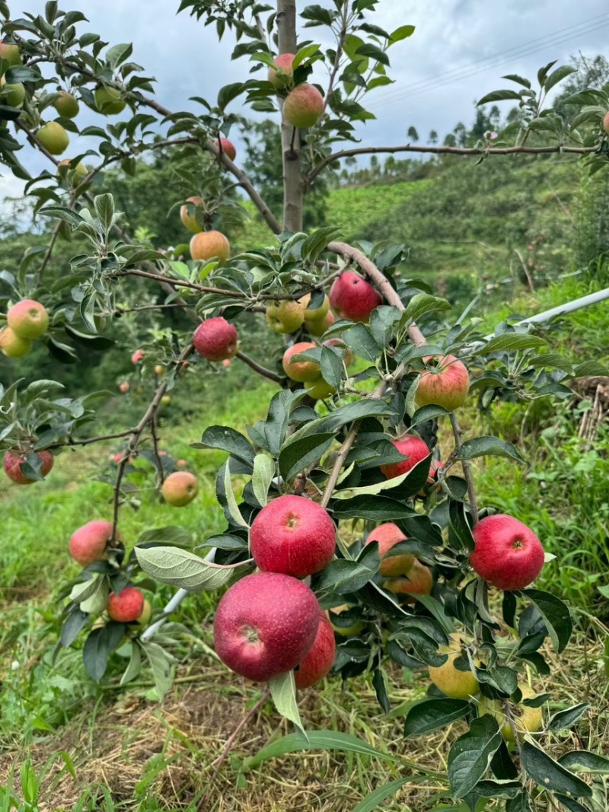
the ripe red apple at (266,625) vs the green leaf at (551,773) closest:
ripe red apple
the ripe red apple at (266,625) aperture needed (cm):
8
